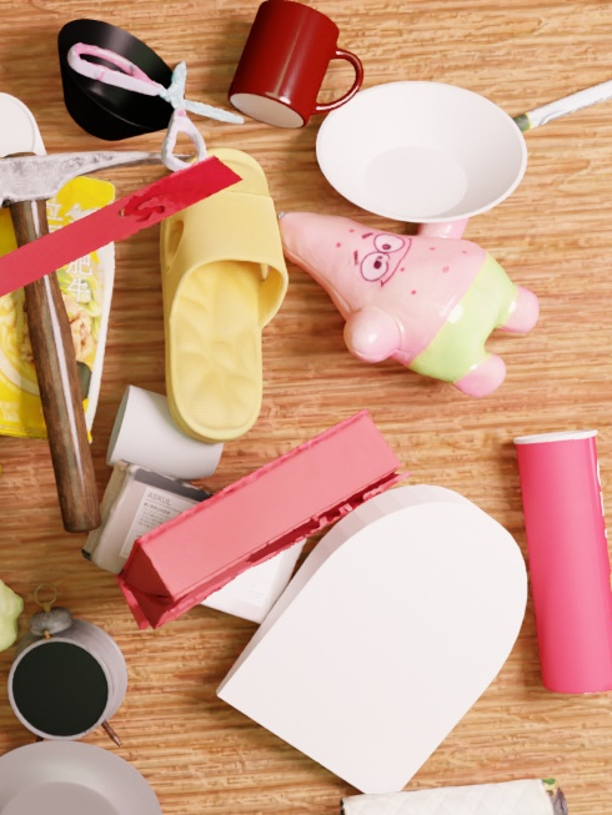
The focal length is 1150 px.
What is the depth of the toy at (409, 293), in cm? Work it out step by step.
Edge pixels: (280, 235), (537, 319)
True size: about 23.1 cm
Apparent size = sqrt((537 - 280)^2 + (319 - 235)^2) = 270 px
Distance from the camera = focal length * true size / apparent size = 1150 * 23.1 / 270 = 98.4 cm
